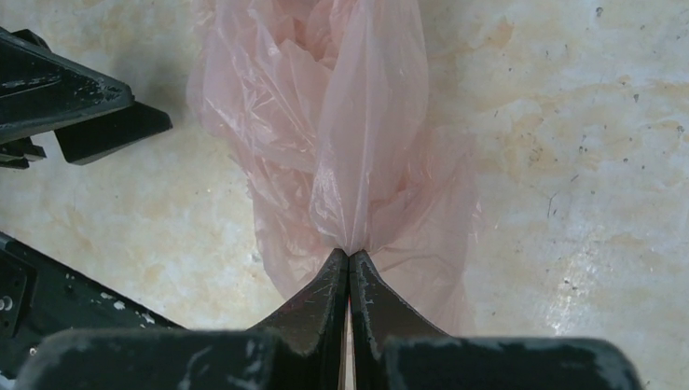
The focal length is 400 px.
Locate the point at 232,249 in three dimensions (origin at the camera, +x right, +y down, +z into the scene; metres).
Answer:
(-0.087, 0.042, 0.317)

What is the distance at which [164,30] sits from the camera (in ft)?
1.112

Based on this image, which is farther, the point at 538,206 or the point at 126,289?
the point at 126,289

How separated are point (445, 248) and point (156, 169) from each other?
243 millimetres

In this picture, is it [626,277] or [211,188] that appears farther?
[211,188]

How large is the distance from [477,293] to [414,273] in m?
0.043

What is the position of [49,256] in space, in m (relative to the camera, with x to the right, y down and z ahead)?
(-0.273, 0.057, 0.380)

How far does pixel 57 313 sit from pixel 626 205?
18.22 inches

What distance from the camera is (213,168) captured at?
0.322 m

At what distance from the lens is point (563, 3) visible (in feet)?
0.794

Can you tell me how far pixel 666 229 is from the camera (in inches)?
8.80

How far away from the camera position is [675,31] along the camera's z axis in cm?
22.3

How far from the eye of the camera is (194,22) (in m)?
0.329

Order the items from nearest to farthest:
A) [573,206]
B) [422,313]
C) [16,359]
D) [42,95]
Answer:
[42,95], [573,206], [422,313], [16,359]

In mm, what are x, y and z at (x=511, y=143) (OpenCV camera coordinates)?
(106, -33, 251)

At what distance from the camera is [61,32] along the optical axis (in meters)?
0.377

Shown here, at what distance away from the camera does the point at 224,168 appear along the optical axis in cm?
31.9

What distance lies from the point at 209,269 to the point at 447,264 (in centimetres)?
18.6

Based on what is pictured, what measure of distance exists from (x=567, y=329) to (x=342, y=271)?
0.640ft

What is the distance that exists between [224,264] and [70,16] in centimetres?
27.2

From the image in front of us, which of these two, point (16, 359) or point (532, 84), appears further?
point (16, 359)

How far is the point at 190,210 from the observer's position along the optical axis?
33.0cm

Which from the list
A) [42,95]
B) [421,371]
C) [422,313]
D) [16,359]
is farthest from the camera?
[16,359]
